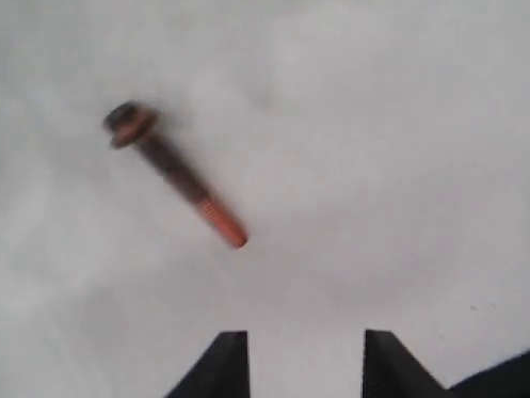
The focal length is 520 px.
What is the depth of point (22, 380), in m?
0.212
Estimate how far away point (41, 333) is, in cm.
20.8
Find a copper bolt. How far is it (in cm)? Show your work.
Position in the image: (173, 173)
Endpoints: (113, 110), (237, 215)
Apparent size = √((237 - 113)² + (215 - 110)²) = 162 px
Real size ≈ 6.4 cm
Depth = focal length × real size / apparent size = 520 × 6.4 / 162 = 20.5 cm
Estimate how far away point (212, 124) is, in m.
0.205
